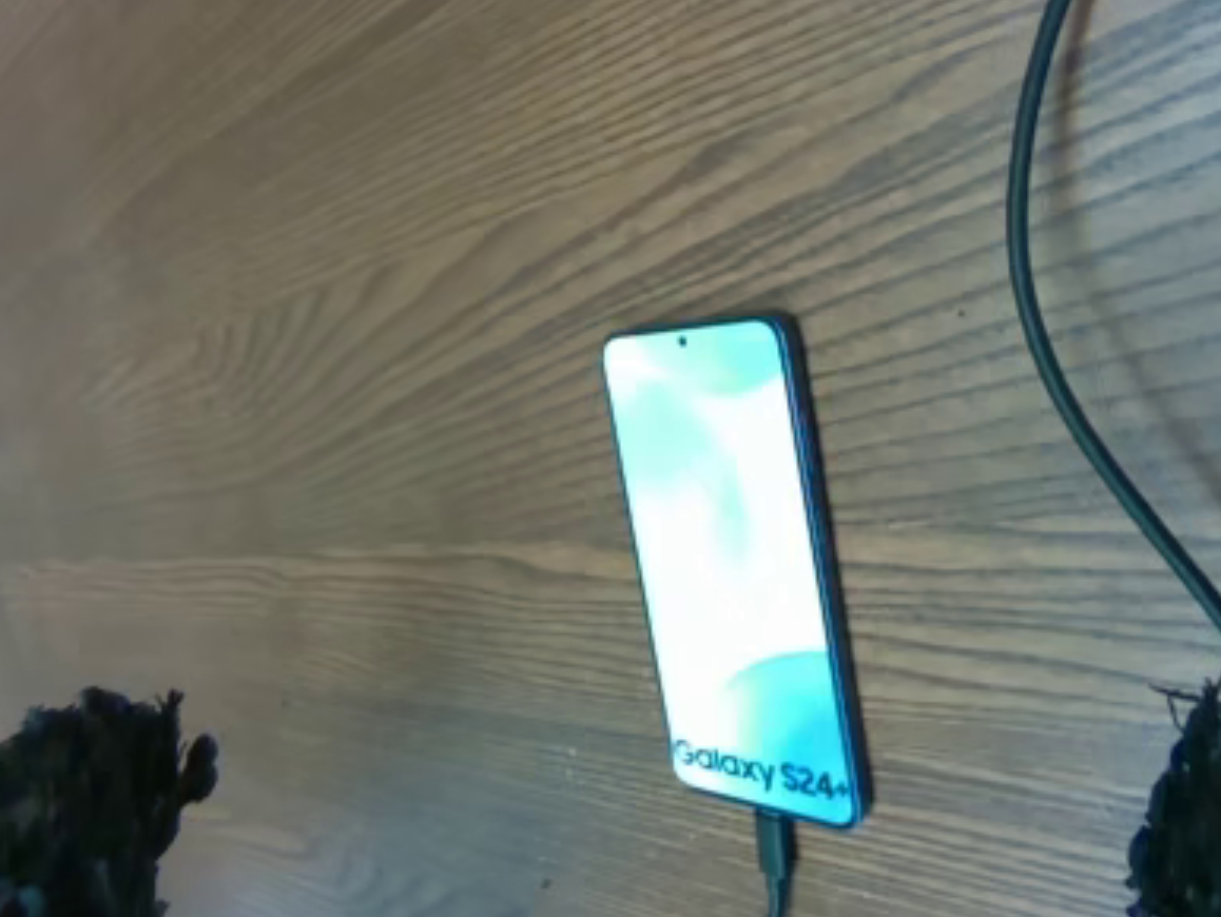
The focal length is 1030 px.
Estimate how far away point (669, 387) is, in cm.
32.5
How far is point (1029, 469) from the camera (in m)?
0.261
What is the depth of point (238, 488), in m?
0.545
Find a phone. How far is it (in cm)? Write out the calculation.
Location: (710, 415)
Opposite edges: (696, 326), (779, 809)
Apparent size = sqrt((779 - 696)**2 + (809 - 326)**2) = 490 px
True size ~ 15.5 cm
Distance from the camera = focal length * true size / apparent size = 1030 * 15.5 / 490 = 32.6 cm
